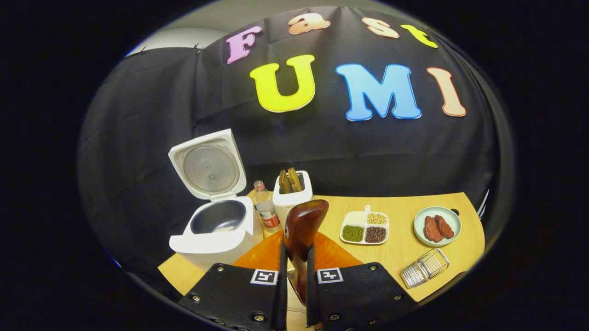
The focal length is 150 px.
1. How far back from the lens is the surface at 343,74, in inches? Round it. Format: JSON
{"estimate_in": 18}
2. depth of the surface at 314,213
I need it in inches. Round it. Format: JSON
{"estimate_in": 3}
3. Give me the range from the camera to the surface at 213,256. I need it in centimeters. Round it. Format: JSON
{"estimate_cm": 21}
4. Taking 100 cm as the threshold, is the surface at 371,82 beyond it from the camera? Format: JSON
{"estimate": false}
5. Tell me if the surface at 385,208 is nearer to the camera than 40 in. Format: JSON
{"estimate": true}
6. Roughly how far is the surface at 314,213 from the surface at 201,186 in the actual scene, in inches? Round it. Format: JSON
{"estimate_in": 20}
